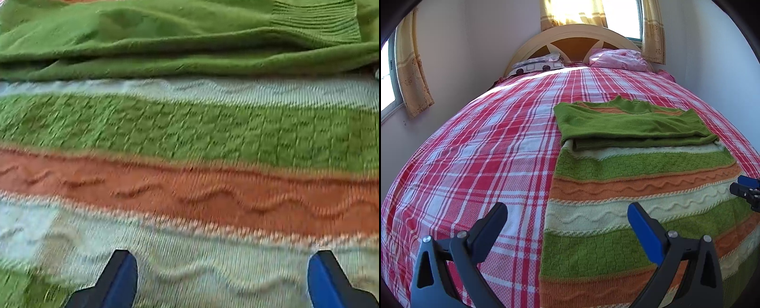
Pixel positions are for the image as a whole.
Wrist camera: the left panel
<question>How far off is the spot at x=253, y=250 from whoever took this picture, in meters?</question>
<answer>0.131m.</answer>
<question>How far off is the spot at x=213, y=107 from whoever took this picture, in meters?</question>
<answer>0.194m.</answer>
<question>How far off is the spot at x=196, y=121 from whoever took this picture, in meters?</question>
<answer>0.188m.</answer>
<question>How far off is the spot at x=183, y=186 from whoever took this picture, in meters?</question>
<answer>0.154m.</answer>
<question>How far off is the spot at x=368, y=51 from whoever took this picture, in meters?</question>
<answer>0.185m.</answer>
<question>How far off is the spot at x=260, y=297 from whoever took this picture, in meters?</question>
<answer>0.118m.</answer>
